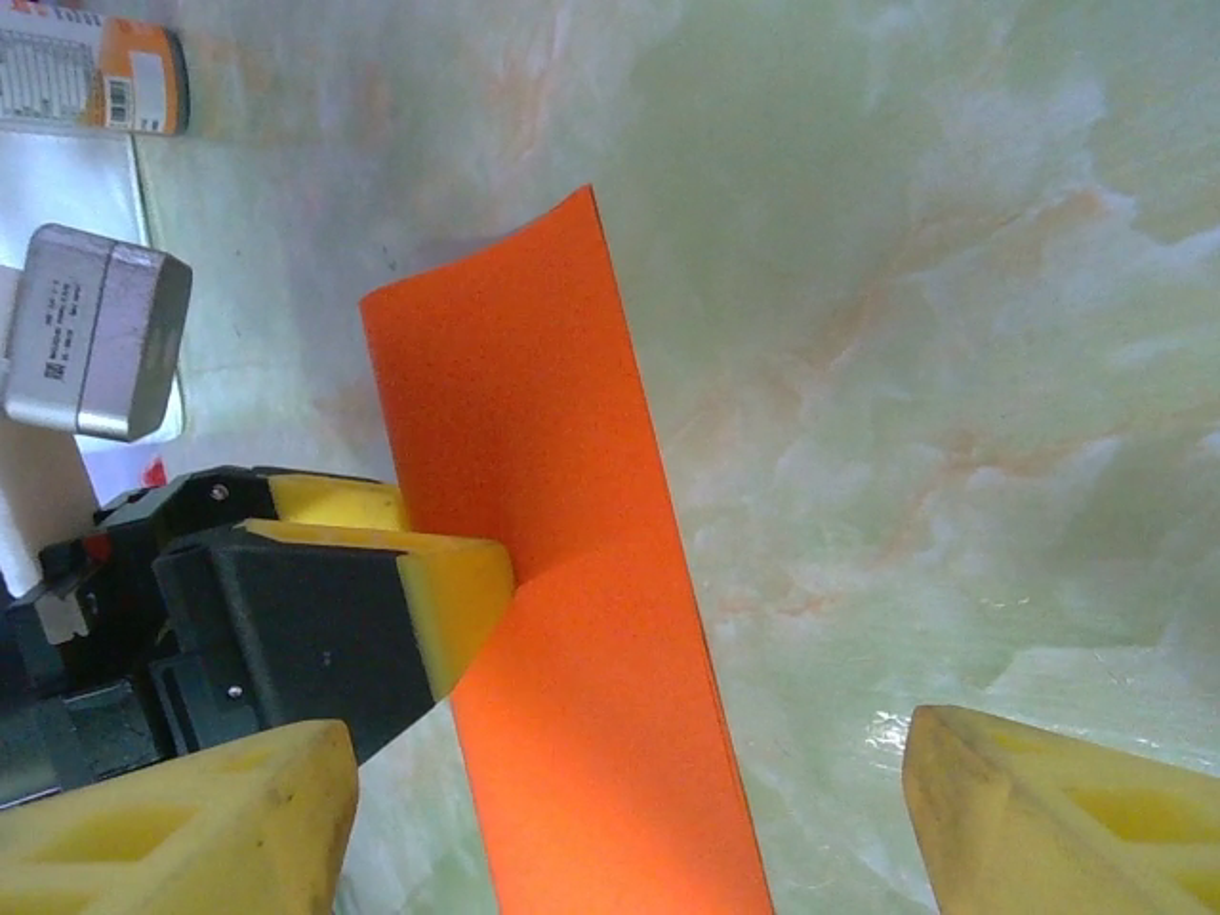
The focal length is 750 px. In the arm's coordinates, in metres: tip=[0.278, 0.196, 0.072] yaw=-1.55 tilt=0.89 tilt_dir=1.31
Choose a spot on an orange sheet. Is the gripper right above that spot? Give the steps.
Orange sheet: pixel (586, 710)
Going straight down, the gripper lands at: (887, 613)
Offset right in the picture ≈ -0.081 m
Offset up in the picture ≈ -0.052 m
Picture right, in the arm's axes = (cos(yaw), sin(yaw)) = (cos(-1.55), sin(-1.55)) = (0.021, -1.000)
Picture up, in the arm's axes = (-sin(yaw), cos(yaw)) = (1.000, 0.021)
Move = offset right · picture right + offset up · picture up = -0.081 · (0.021, -1.000) + (-0.052) · (1.000, 0.021) = (-0.054, 0.080) m
New position = tip + move = (0.278, 0.196) + (-0.054, 0.080) = (0.224, 0.276) m
Distance to move = √((-0.054)² + 0.080²) = 0.097 m
Lined up (within 0.02 m)? 0.097 ≥ 0.02, so no
